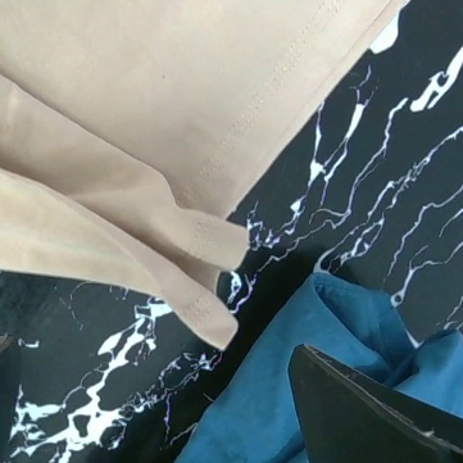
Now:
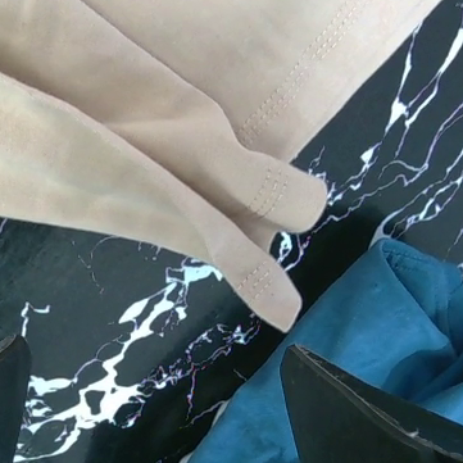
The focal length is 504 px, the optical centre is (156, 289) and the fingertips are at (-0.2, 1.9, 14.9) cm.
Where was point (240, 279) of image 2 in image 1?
[183, 310]
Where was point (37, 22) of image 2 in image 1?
[18, 125]
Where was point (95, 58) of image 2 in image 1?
[63, 147]
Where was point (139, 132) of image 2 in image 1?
[98, 200]
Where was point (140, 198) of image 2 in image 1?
[102, 250]
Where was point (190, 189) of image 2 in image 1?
[139, 241]
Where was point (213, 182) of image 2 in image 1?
[158, 235]
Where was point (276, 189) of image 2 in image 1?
[206, 237]
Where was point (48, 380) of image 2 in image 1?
[40, 406]
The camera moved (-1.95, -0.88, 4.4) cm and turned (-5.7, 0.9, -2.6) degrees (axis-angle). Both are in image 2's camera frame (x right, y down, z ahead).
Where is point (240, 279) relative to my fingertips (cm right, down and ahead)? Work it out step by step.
Match in image 1: (183, 310)
Lens distortion: small
Without the rotation = (183, 310) rotated by (5.7, -0.9, 2.6) degrees = (175, 261)
Parallax in x = 175 - 240 = -65 px
Pixels from centre = 175 - 156 = 19 px
Depth = (focal length * move right - pixels from centre * move ahead) / parallax = (504 * (-1.95) - 19 * 4.4) / (-65) = (-982.8 - 83.6) / (-65) = -1066.4 / (-65) = 16.4 cm
Right of the camera = (x - centre x) * depth / focal length = (240 - 156) * 16.4 / 504 = 2.7 cm
Down from the camera = (y - centre y) * depth / focal length = (279 - 289) * 16.4 / 504 = -0.3 cm
Offset = (right, down, depth) - fingertips = (2.7, -0.3, 16.4) - (-0.2, 1.9, 14.9) = (2.9, -2.2, 1.5) cm
Between the fingers? no
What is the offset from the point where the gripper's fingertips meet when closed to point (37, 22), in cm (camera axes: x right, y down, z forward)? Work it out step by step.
Match in image 1: (18, 125)
Lens distortion: small
Without the rotation = (18, 125) rotated by (5.7, -0.9, 2.6) degrees = (13, 60)
Parallax in y = 60 - 22 = 38 px
Pixels from centre = 60 - 289 = -229 px
Depth = (focal length * move down - pixels from centre * move ahead) / parallax = (504 * (-0.88) - (-229) * 4.4) / 38 = (-443.52 - (-1007.6)) / 38 = 564.08 / 38 = 14.8 cm
Right of the camera = (x - centre x) * depth / focal length = (37 - 156) * 14.8 / 504 = -3.5 cm
Down from the camera = (y - centre y) * depth / focal length = (22 - 289) * 14.8 / 504 = -7.8 cm
Offset = (right, down, depth) - fingertips = (-3.5, -7.8, 14.8) - (-0.2, 1.9, 14.9) = (-3.3, -9.7, -0.1) cm
Between the fingers? no
